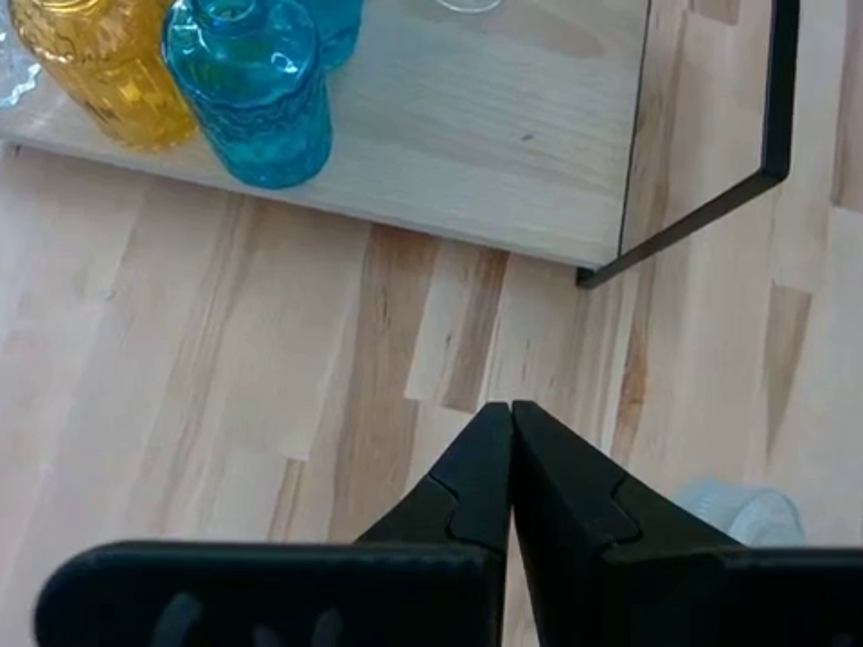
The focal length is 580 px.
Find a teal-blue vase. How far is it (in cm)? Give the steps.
Location: (240, 44)
Endpoints: (188, 99), (325, 82)
Size in pixels = √((325 - 188)² + (99 - 82)²) = 138 px
Actual size ≈ 5.7 cm
Depth = focal length · actual size / size in pixels = 580 · 5.7 / 138 = 24.0 cm
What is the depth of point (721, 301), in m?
0.390
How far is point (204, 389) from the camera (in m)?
0.333
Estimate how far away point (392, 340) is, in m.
0.353
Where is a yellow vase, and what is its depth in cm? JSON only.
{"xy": [92, 38], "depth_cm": 22.6}
